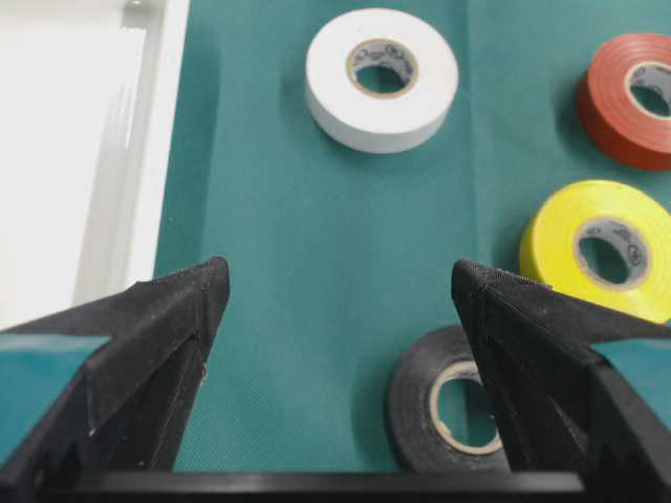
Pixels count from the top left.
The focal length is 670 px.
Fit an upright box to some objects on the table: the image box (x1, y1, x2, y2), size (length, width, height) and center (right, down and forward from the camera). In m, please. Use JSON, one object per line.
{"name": "white tape roll", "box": [306, 8, 458, 153], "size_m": [0.075, 0.072, 0.019], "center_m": [0.022, -0.085, 0.336]}

